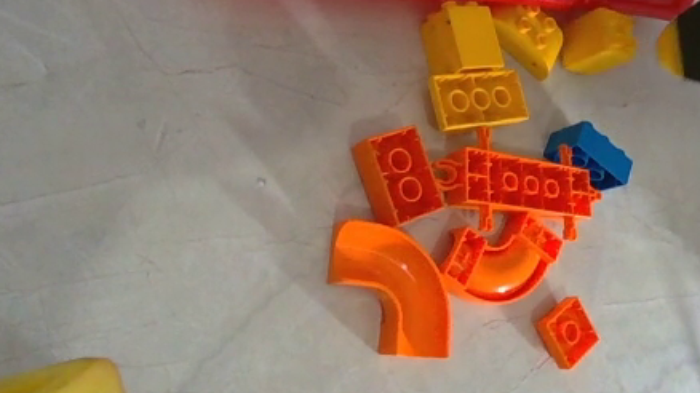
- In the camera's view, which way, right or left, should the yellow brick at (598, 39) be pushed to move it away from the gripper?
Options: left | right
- right
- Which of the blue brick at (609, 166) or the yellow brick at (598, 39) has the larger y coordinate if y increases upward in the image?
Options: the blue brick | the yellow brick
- the yellow brick
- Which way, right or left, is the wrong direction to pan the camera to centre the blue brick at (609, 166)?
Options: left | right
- left
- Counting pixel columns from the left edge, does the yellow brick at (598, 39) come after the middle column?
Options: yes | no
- yes
